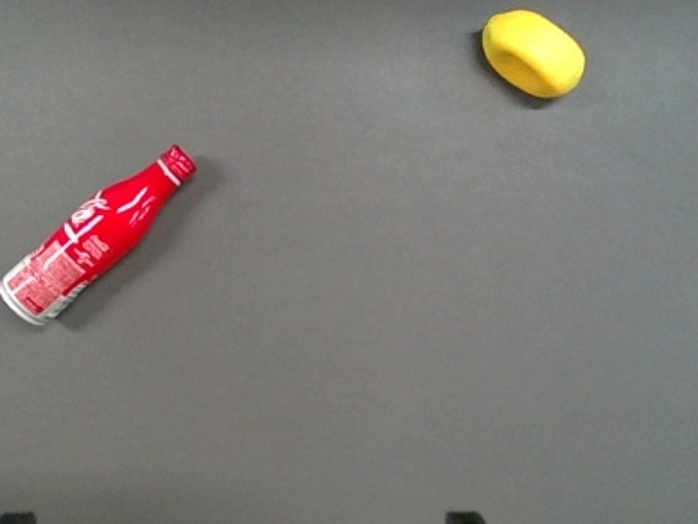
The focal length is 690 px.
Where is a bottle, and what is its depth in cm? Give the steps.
Location: (112, 223)
Opposite edges: (15, 311), (186, 154)
Span in pixels = √((186 − 15)² + (311 − 154)²) = 232 px
Physical span ≈ 19.0 cm
Distance from the camera = focal length × physical span ÷ span in pixels = 690 × 19.0 ÷ 232 = 56.5 cm
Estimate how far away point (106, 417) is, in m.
0.60
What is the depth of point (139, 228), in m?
0.56
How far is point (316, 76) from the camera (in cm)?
58.3
